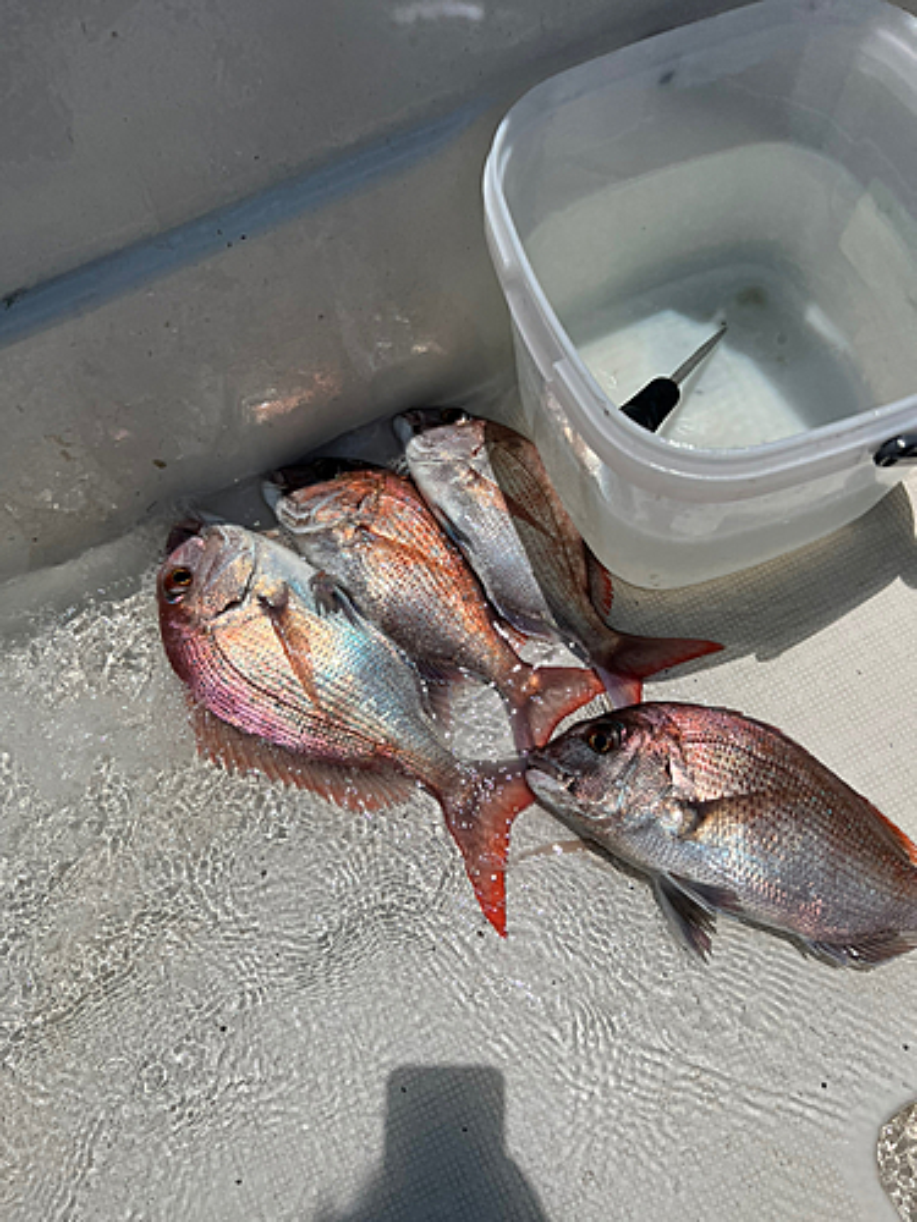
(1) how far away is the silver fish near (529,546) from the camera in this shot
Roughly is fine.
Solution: 909 mm
